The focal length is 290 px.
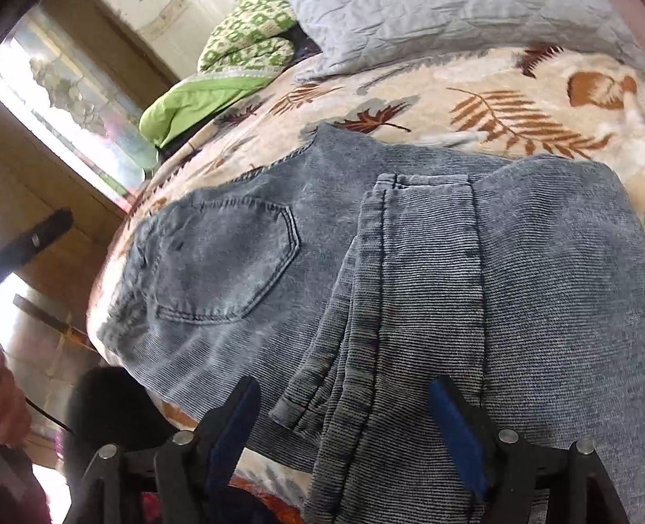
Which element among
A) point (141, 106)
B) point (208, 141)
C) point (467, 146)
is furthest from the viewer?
point (141, 106)

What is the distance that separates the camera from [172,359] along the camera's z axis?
0.577ft

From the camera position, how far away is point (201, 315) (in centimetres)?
19.7

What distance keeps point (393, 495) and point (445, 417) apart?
3.8 cm

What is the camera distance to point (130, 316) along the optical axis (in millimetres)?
234

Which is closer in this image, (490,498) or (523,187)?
(490,498)

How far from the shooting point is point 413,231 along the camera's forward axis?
13.8cm

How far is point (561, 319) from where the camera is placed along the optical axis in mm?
84

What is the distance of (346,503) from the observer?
0.081 m

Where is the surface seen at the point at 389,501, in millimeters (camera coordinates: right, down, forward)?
(24, 89, 77)

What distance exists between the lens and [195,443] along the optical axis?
0.065 meters

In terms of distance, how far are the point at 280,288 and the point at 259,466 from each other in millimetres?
118

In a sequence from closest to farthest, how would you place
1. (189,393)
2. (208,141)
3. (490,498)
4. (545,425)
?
(490,498) < (545,425) < (189,393) < (208,141)

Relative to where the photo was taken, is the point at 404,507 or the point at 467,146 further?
the point at 467,146

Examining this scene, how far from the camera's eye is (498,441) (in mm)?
58

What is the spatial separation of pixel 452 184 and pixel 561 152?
0.389 ft

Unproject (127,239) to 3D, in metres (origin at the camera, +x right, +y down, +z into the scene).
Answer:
(-0.403, -0.060, 0.493)

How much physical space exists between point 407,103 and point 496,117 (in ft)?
0.347

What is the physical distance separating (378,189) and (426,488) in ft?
0.493

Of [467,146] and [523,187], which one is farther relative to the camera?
[467,146]

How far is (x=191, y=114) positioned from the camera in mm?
585

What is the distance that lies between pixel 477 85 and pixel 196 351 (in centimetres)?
38.4

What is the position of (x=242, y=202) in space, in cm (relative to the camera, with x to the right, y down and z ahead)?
(-6.8, -5.2, 23.4)
